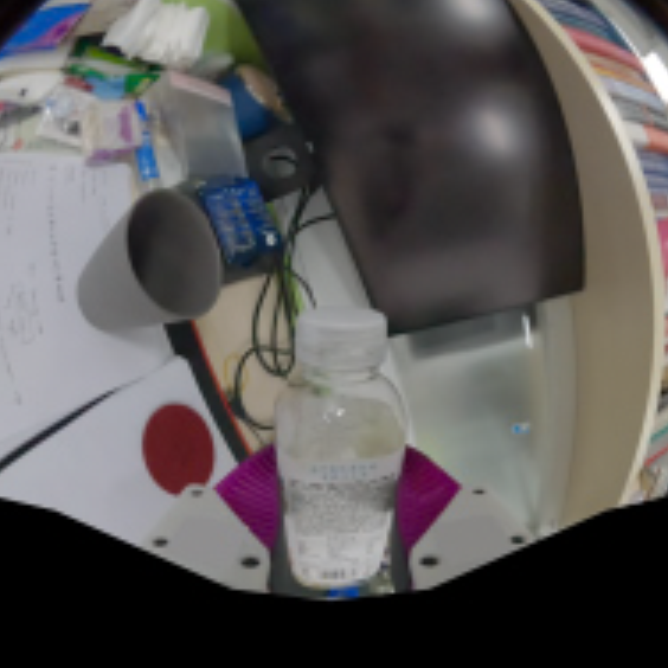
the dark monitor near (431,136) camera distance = 275 mm.
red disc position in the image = (175,445)
